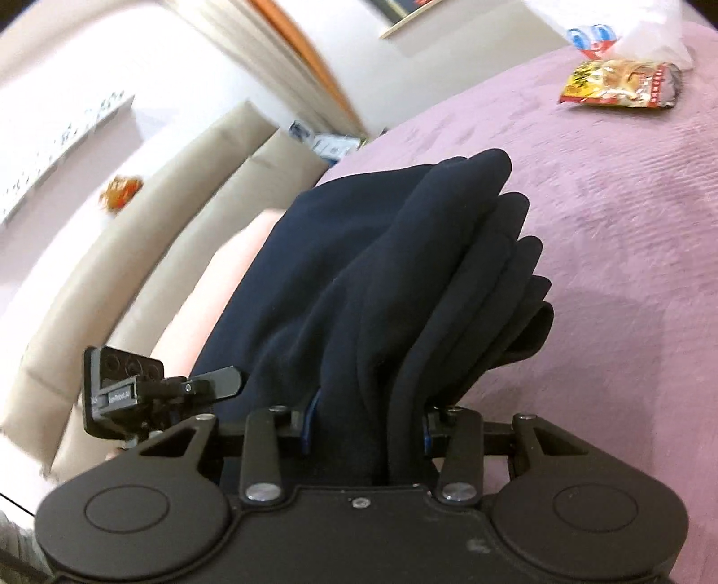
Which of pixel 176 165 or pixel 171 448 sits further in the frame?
pixel 176 165

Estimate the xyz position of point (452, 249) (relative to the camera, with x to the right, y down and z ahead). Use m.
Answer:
(0.026, -0.019, 0.097)

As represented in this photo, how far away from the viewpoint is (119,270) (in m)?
1.007

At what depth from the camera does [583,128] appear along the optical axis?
422 mm

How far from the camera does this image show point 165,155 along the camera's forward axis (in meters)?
1.296

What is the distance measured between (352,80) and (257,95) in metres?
0.593

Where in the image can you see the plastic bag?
(628, 32)

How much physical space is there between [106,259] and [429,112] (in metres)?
1.327

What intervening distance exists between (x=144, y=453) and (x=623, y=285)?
37.0 centimetres

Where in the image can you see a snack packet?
(621,85)

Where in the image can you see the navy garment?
(382, 279)

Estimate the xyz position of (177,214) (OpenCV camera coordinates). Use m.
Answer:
(-0.768, -0.402, 1.179)

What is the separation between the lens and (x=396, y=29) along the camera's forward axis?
4.301 ft

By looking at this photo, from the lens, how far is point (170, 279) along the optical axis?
1099mm

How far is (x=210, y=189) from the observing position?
127.6 cm

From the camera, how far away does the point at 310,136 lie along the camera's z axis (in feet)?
6.221

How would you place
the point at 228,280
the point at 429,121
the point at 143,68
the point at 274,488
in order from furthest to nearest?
the point at 143,68, the point at 429,121, the point at 228,280, the point at 274,488

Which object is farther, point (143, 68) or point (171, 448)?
point (143, 68)

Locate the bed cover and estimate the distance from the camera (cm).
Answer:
(605, 224), 30.8 cm

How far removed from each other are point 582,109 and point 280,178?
1.293 meters

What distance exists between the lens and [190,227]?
119.9 cm
